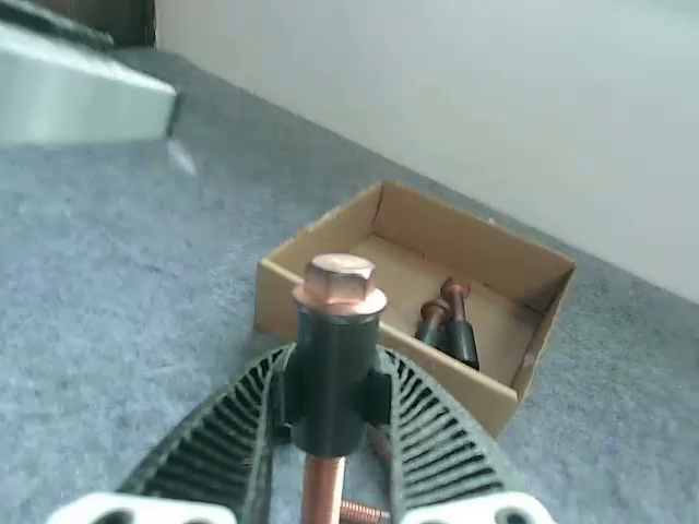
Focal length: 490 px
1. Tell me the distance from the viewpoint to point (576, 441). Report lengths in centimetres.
27.4
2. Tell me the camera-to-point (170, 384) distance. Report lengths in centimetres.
25.4
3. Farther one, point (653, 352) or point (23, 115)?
point (653, 352)
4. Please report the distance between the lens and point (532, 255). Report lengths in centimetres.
34.3
